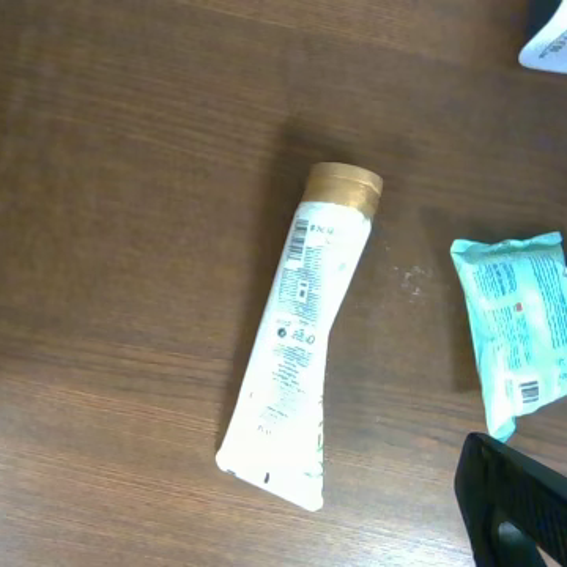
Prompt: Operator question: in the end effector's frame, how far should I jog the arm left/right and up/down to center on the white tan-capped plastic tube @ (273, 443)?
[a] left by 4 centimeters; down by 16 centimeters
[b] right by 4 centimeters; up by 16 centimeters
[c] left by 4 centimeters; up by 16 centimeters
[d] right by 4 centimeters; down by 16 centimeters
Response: [d] right by 4 centimeters; down by 16 centimeters

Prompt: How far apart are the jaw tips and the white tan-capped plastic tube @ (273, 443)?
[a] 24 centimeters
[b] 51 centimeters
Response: [a] 24 centimeters

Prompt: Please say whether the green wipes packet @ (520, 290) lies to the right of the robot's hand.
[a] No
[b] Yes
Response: [b] Yes

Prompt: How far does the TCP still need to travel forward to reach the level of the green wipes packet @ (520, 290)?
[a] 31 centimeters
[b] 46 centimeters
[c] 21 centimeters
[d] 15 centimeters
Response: [c] 21 centimeters

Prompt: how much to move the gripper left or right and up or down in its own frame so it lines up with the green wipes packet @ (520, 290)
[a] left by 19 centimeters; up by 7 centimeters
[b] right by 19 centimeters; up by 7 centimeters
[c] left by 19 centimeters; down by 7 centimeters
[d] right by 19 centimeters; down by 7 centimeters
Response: [d] right by 19 centimeters; down by 7 centimeters

